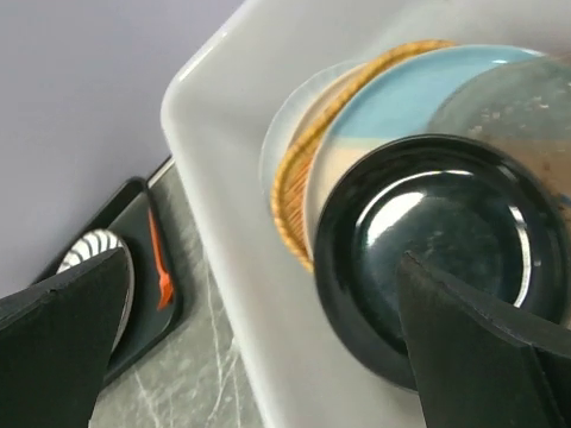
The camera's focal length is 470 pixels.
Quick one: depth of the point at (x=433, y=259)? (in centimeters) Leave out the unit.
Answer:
27.6
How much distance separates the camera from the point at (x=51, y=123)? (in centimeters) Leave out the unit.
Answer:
54.7
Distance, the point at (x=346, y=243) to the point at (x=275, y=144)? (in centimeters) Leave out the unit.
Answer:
14.2
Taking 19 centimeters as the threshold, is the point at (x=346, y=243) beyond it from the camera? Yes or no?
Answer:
Yes
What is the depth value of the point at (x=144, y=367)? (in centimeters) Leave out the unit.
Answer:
55.9
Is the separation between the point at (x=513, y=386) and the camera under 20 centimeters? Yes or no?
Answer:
Yes
